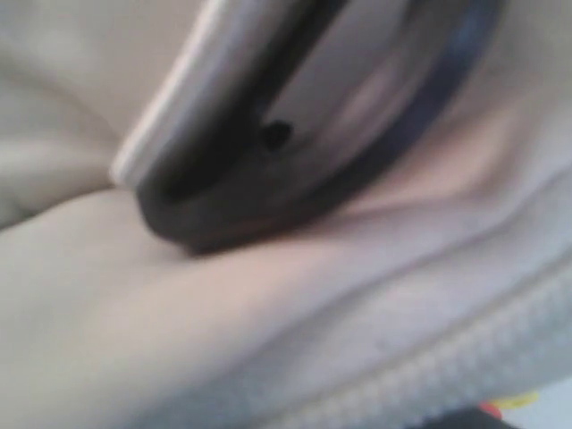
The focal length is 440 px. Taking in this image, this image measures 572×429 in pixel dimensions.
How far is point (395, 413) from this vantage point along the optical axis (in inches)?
2.46

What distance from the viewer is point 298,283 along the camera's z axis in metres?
0.069

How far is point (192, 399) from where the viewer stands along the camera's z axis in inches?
2.58
